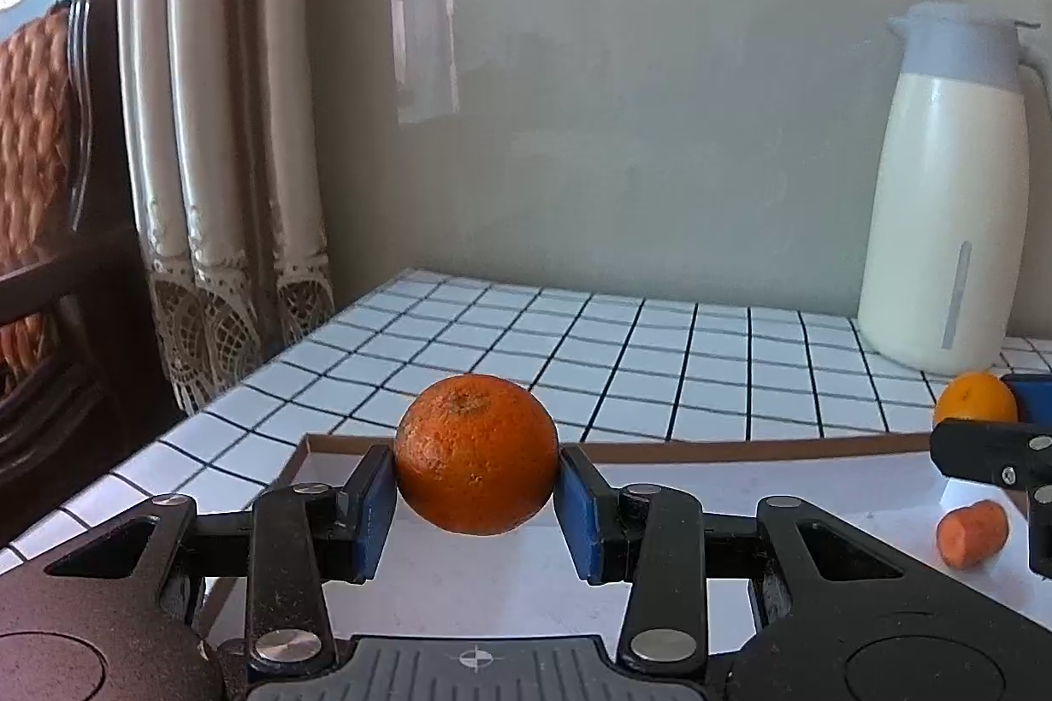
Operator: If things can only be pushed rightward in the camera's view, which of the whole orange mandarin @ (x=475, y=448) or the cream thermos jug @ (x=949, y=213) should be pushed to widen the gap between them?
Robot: the cream thermos jug
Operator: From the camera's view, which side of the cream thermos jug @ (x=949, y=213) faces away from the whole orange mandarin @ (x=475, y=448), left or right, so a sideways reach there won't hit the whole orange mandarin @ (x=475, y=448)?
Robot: right
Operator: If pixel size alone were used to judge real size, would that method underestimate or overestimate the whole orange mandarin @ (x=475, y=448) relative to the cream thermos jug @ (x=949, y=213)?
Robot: overestimate
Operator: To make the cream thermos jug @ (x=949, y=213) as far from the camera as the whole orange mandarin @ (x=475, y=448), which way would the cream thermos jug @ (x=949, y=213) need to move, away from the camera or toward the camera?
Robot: toward the camera
